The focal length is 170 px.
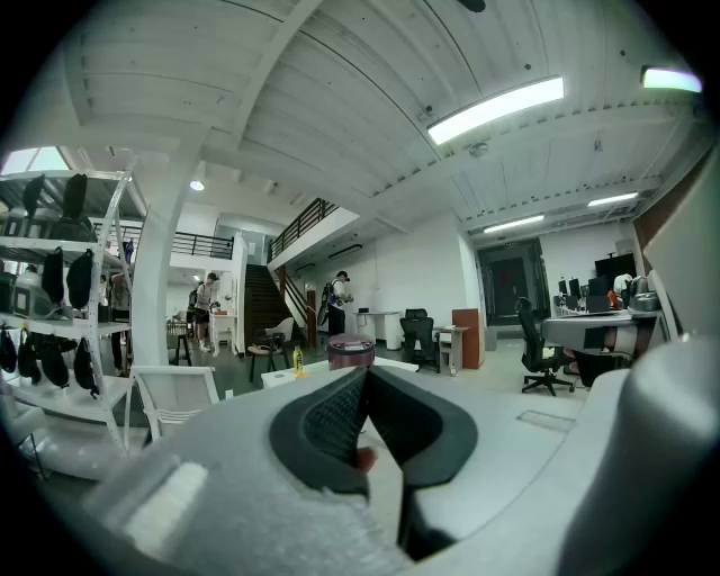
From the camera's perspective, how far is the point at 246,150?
1246 mm

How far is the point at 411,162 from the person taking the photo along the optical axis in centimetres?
179.7

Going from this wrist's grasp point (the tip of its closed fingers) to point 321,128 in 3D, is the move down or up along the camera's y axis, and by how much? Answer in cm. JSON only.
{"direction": "up", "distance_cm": 157.2}

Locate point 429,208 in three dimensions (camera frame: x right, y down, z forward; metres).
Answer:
(1.217, -1.360, 2.845)

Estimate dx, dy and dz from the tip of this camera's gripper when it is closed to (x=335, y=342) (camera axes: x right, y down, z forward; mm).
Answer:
(-146, 255, 731)

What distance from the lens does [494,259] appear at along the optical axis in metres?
5.35

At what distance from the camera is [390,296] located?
3697mm

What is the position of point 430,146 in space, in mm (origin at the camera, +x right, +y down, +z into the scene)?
(760, -1531, 1528)

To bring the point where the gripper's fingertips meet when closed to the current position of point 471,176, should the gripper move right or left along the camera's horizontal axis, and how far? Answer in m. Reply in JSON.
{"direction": "right", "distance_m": 1.530}

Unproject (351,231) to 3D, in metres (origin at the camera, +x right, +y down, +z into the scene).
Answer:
(-0.247, -1.163, 3.708)

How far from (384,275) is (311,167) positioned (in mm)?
2661

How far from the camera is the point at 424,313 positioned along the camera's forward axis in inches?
94.64

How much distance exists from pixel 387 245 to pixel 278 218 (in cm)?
561.1

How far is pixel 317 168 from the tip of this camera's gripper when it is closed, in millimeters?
2358

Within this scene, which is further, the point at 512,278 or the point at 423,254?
the point at 512,278

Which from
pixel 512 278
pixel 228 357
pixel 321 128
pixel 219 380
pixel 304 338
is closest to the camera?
pixel 321 128

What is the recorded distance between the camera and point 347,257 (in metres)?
4.80

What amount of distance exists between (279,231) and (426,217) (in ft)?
21.56

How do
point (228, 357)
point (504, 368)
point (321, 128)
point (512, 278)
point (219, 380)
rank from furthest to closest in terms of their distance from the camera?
point (512, 278) > point (228, 357) > point (504, 368) > point (219, 380) > point (321, 128)

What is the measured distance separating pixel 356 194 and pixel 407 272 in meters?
1.88

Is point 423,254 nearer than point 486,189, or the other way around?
point 486,189

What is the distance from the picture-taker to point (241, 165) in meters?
1.32

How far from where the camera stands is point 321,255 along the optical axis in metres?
5.19

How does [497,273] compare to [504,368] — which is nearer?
[504,368]

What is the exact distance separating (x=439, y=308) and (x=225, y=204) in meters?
8.03

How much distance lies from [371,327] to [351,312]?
108.8cm

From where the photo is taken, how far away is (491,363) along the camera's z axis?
231.3 cm
